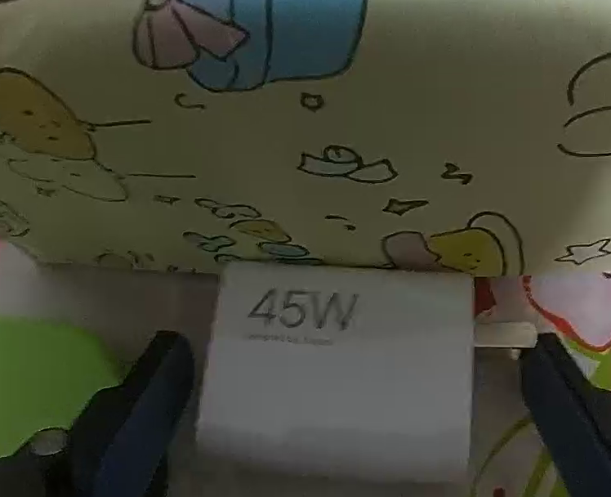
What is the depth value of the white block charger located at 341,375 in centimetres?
approx. 9.9 centimetres
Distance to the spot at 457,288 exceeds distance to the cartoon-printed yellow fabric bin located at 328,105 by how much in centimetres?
approx. 3.8 centimetres
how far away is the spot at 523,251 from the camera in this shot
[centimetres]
approx. 10.3 centimetres
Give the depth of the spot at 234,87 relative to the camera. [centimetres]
approx. 6.2 centimetres
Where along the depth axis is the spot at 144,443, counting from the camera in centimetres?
approx. 9.0 centimetres
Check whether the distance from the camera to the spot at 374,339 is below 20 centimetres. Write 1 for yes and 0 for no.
1
